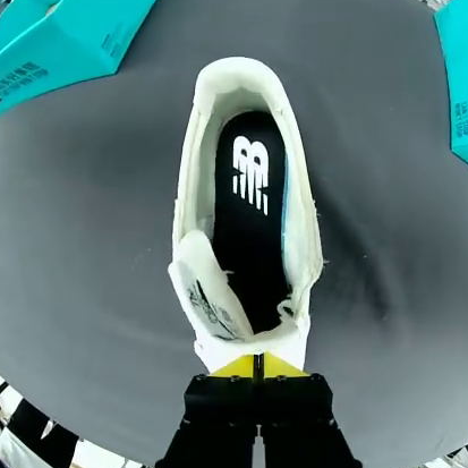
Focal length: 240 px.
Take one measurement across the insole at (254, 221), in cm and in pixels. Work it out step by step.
Physical span ≈ 5.5 cm
Edge pixels: (214, 223), (281, 221)
Span in pixels = √((281 − 214)² + (223 − 221)²) = 67 px
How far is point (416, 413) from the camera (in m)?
0.293
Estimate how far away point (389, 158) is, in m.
0.205
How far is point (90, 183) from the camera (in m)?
0.202
